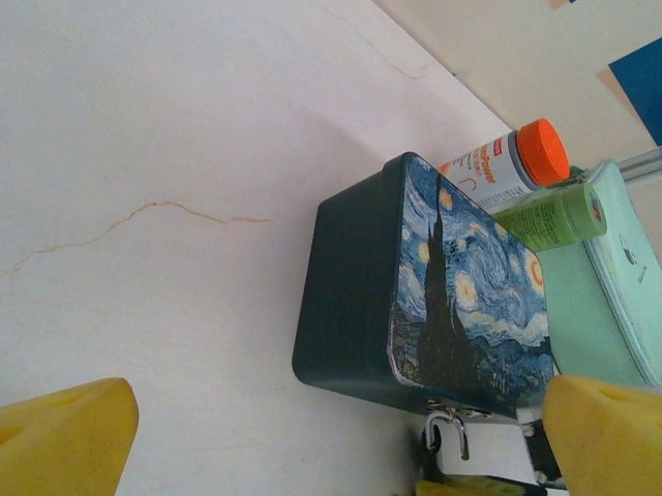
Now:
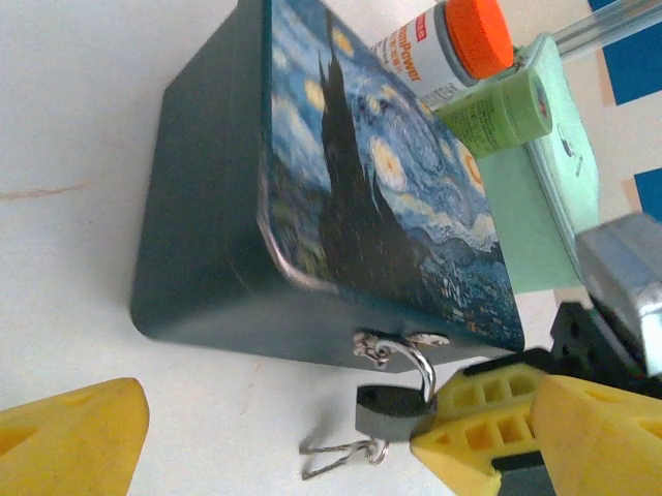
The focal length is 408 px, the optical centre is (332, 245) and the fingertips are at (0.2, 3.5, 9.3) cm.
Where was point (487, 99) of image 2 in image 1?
[549, 204]
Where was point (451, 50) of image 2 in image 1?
[520, 163]
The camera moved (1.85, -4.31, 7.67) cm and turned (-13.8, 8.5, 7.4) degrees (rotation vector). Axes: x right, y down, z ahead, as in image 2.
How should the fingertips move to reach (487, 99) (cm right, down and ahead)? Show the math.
Match in image 1: (549, 204)
Lens distortion: small
Corrected for the turn = (549, 204) rotated by (13.8, -8.5, -7.4) degrees = (474, 82)
Disparity in y = 82 - 99 = -17 px
Pixels from centre = 82 - 245 = -163 px
Depth = (focal length × move down - pixels from centre × move ahead) / disparity = (408 × (-4.31) - (-163) × 7.67) / (-17) = (-1758.48 - (-1250.21)) / (-17) = -508.27 / (-17) = 29.9 cm
Right of the camera ≈ 11.6 cm
Down from the camera ≈ -10.8 cm
Offset = (right, down, depth) - fingertips = (11.6, -10.8, 29.9) - (0.2, 3.5, 9.3) = (11.4, -14.3, 20.6) cm
Between the fingers? no
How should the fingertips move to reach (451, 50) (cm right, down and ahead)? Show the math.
Match in image 1: (520, 163)
Lens distortion: small, but there's too little parallax to triangulate reliably
Depth ≈ 22.6 cm
Right of the camera ≈ 6.7 cm
Down from the camera ≈ -11.0 cm
Offset = (right, down, depth) - fingertips = (6.7, -11.0, 22.6) - (0.2, 3.5, 9.3) = (6.5, -14.5, 13.3) cm
Between the fingers? no
